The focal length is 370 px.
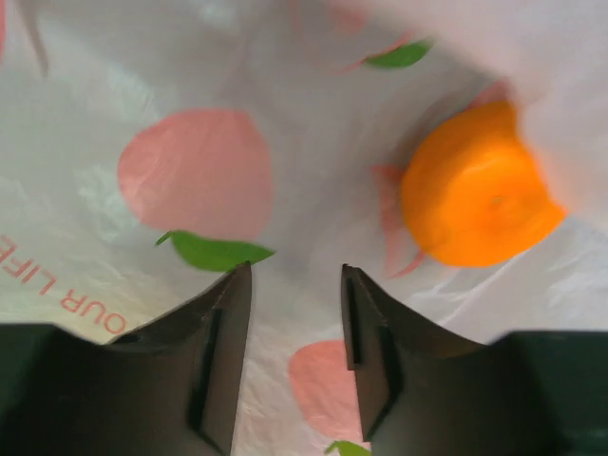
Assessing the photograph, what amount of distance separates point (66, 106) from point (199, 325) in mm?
139

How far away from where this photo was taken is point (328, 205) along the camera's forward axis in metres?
0.20

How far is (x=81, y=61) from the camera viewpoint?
0.513 feet

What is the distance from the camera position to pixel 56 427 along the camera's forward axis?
3.5 centimetres

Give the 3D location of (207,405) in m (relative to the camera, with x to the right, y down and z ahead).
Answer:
(-0.020, 0.035, 0.074)

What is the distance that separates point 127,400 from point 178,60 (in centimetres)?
15.0

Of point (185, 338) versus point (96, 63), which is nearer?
point (185, 338)

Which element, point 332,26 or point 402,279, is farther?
point 402,279

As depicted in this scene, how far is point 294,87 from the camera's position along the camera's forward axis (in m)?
0.17

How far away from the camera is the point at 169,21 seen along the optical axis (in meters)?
0.15

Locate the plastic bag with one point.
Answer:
(190, 114)

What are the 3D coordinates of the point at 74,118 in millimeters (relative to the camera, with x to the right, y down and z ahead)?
(-105, -50, 168)

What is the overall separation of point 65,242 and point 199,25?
0.13 metres

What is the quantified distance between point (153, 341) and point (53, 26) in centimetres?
14.9

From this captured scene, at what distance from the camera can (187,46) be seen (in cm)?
15.8

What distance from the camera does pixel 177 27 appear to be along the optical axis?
0.506 feet

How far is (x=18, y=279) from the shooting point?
20.6 cm

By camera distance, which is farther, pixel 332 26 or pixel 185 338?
pixel 332 26
